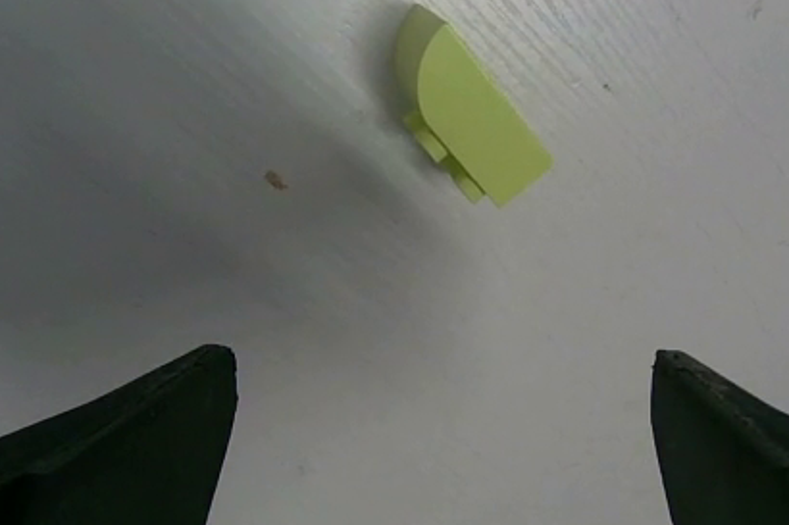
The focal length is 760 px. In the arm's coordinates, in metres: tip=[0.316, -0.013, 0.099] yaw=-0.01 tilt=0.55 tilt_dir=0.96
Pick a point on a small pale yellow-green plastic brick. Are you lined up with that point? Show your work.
Small pale yellow-green plastic brick: pixel (466, 124)
Where the gripper would land: (356, 218)
Gap right in the picture ≈ 0.024 m
Gap up in the picture ≈ 0.033 m
Picture right, in the arm's axes = (cos(yaw), sin(yaw)) = (cos(-0.01), sin(-0.01)) = (1.000, -0.010)
Picture up, in the arm's axes = (-sin(yaw), cos(yaw)) = (0.010, 1.000)
Move = gap right · picture right + gap up · picture up = 0.024 · (1.000, -0.010) + 0.033 · (0.010, 1.000) = (0.024, 0.033) m
Goal = tip + move = (0.316, -0.013) + (0.024, 0.033) = (0.340, 0.020) m
Distance to move = √(0.024² + 0.033²) = 0.041 m
Lined up (within 0.02 m)? 0.041 ≥ 0.02, so no
